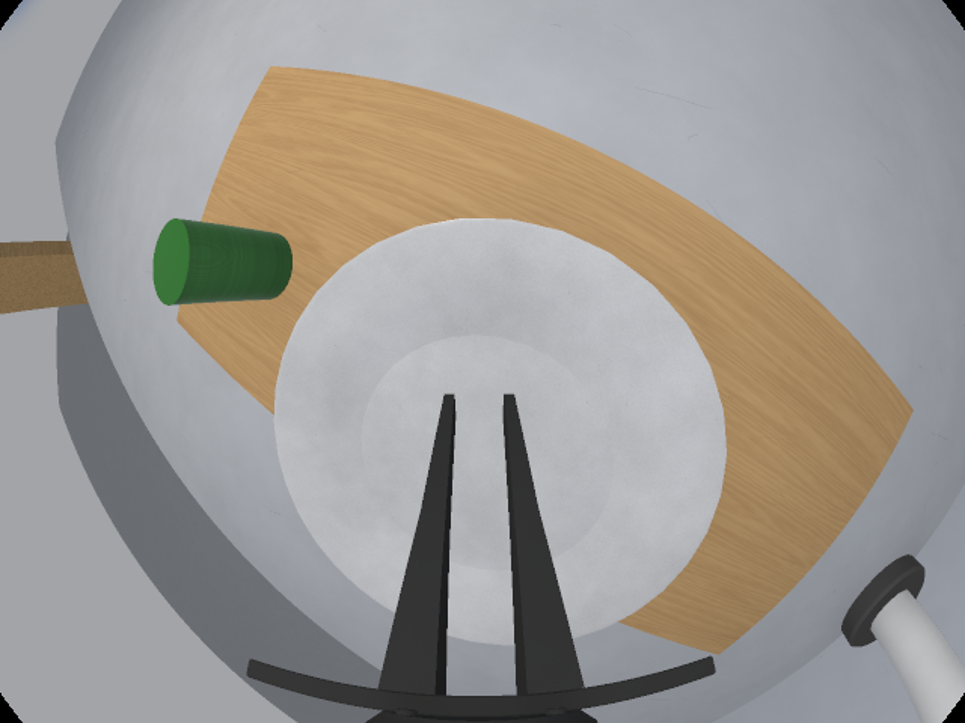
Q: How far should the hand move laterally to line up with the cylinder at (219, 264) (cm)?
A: left 12.3
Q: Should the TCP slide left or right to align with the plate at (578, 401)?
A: right
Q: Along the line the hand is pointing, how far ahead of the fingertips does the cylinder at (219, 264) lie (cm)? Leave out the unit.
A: 2.3
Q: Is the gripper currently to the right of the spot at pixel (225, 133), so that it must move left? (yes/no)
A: Yes
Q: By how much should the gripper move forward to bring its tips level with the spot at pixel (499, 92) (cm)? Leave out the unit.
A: 8.3
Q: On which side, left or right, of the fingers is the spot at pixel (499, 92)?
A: right
